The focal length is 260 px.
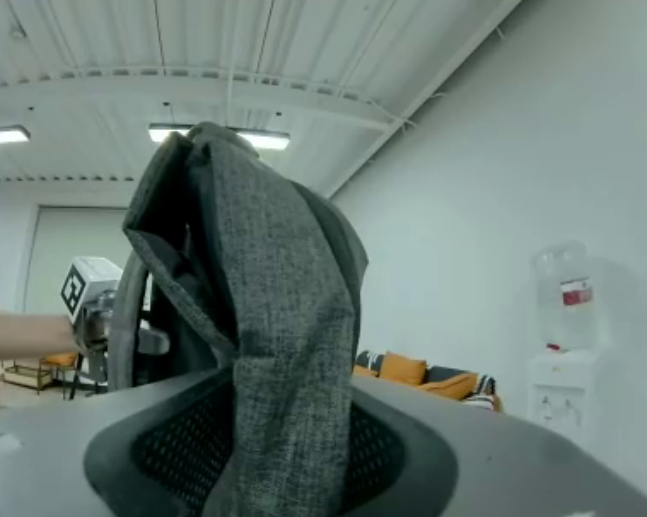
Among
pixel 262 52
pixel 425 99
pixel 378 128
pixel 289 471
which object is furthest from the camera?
pixel 378 128

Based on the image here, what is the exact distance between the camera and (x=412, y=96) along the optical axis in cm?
189.4

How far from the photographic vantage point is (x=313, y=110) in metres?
1.938

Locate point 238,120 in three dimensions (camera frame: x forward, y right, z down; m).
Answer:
(2.173, -0.785, -1.333)

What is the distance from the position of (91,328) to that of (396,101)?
8.367 feet

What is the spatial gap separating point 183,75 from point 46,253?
3218mm

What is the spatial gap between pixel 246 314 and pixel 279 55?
2.121m

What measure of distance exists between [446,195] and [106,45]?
9.045 feet

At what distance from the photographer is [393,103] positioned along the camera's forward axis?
2.116 metres

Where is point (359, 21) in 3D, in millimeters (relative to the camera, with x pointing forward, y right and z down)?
(1350, 305, -1566)

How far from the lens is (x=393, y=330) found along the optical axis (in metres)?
2.447

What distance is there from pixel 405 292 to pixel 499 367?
1032mm

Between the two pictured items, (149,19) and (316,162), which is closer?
(149,19)

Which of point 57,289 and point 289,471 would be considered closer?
point 289,471

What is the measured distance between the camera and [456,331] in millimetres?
1796

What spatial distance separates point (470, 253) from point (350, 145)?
177.6 cm

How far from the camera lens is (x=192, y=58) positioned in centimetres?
140.4

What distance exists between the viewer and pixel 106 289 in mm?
252

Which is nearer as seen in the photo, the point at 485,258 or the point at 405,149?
the point at 485,258

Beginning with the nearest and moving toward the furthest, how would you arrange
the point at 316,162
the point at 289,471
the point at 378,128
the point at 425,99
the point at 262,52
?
the point at 289,471 → the point at 262,52 → the point at 425,99 → the point at 378,128 → the point at 316,162

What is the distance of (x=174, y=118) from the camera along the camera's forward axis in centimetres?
193.5

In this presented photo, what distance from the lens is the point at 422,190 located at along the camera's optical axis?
2.163m

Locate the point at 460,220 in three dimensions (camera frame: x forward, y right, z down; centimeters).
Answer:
(181.2, 100.3, -26.3)
